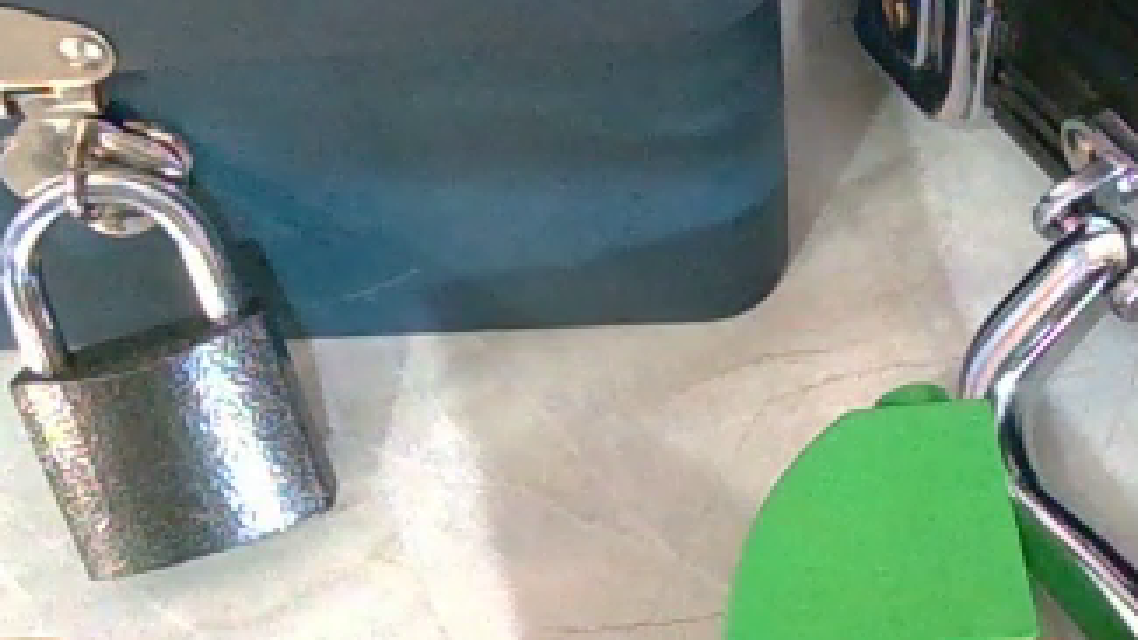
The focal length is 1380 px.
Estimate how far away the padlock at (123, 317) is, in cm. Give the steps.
True size ≈ 4.8 cm
Endpoints: (65, 181), (222, 547)
Size in the image = sqrt((222 - 65)^2 + (547 - 181)^2) = 398 px
Distance = focal length * true size / size in the image = 1380 * 4.8 / 398 = 16.6 cm
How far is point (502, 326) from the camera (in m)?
0.20
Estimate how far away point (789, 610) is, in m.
0.14
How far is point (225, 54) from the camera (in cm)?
15.1
